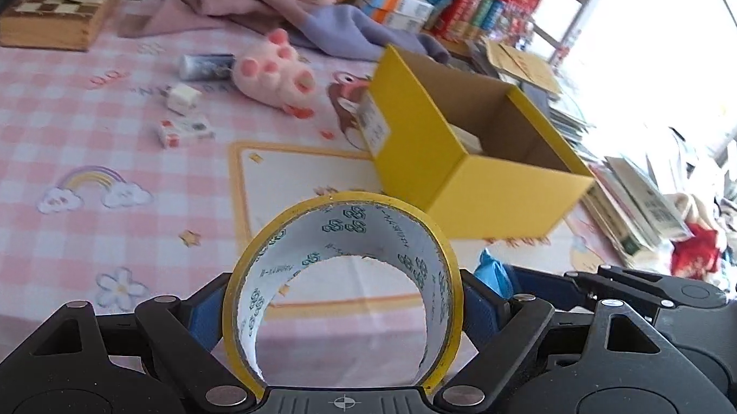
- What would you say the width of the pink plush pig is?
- 74 mm or so.
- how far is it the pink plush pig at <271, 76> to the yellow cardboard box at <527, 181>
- approx 310 mm
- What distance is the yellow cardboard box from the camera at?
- It's roughly 398 mm from the lens.
